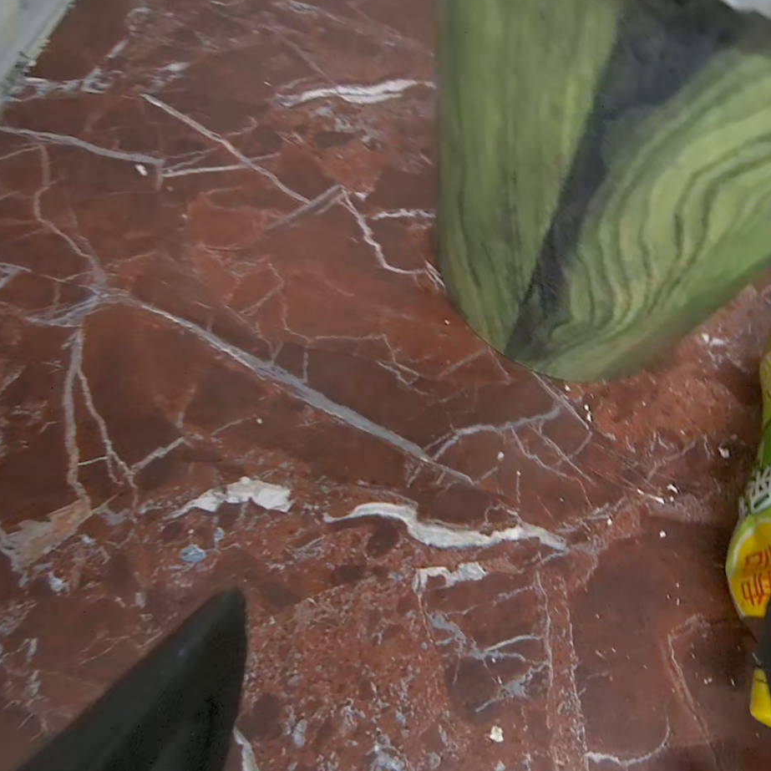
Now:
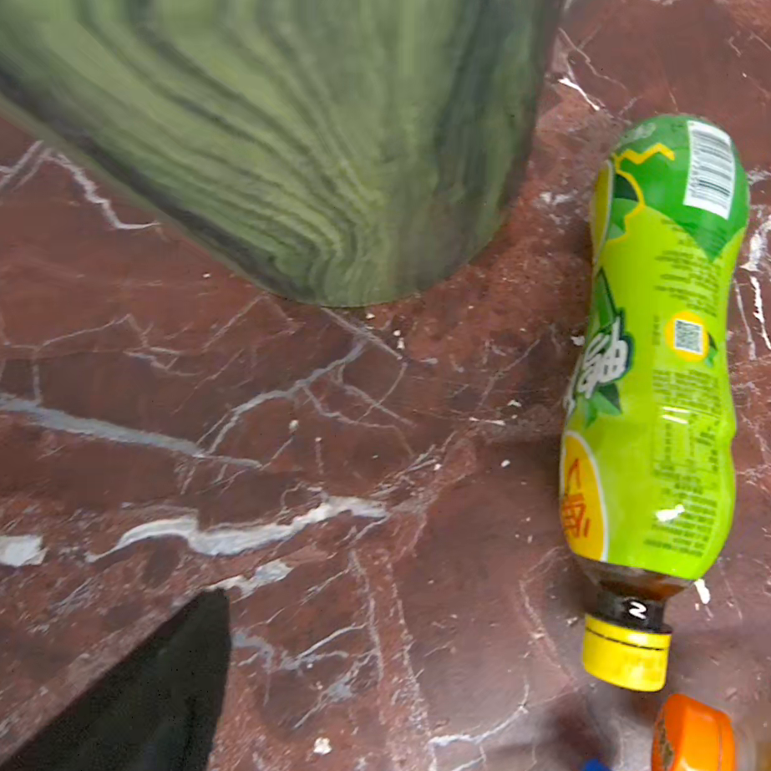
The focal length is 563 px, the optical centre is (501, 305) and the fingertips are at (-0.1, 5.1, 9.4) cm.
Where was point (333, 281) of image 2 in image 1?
[576, 352]
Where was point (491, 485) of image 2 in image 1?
[650, 549]
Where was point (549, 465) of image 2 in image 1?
[698, 545]
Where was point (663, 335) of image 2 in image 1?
out of view
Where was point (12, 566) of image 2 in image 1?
[263, 508]
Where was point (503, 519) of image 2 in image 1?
[658, 580]
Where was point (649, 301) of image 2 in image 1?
out of view
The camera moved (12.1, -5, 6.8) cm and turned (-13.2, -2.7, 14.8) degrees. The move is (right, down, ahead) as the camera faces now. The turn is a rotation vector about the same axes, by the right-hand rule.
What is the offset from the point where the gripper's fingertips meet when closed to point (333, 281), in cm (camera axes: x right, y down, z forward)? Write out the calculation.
Same point in image 1: (576, 352)
Lens distortion: small
Without the rotation = (576, 352) rotated by (13.2, 2.7, -14.8) degrees = (597, 198)
Parallax in x = 597 - 333 = 264 px
Pixels from centre = 597 - 501 = 96 px
Depth = (focal length · move right - pixels from centre · move ahead) / parallax = (563 · 12.1 - 96 · 6.8) / 264 = (6812.3 - 652.8) / 264 = 6159.5 / 264 = 23.3 cm
Right of the camera = (x - centre x) · depth / focal length = (333 - 501) · 23.3 / 563 = -7.0 cm
Down from the camera = (y - centre y) · depth / focal length = (281 - 305) · 23.3 / 563 = -1.0 cm
Offset = (right, down, depth) - fingertips = (-7.0, -1.0, 23.3) - (-0.1, 5.1, 9.4) = (-6.9, -6.1, 13.9) cm
Would the fingertips close on that exact spot? no
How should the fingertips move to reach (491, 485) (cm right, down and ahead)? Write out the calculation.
Same point in image 1: (650, 549)
Lens distortion: small
Without the rotation = (650, 549) rotated by (13.2, 2.7, -14.8) degrees = (708, 364)
Parallax in x = 708 - 491 = 217 px
Pixels from centre = 708 - 501 = 207 px
Depth = (focal length · move right - pixels from centre · move ahead) / parallax = (563 · 12.1 - 207 · 6.8) / 217 = (6812.3 - 1407.6) / 217 = 5404.7 / 217 = 24.9 cm
Right of the camera ≈ -0.4 cm
Down from the camera ≈ 7.5 cm
Offset = (right, down, depth) - fingertips = (-0.4, 7.5, 24.9) - (-0.1, 5.1, 9.4) = (-0.3, 2.4, 15.5) cm
Would the fingertips close on that exact spot? no
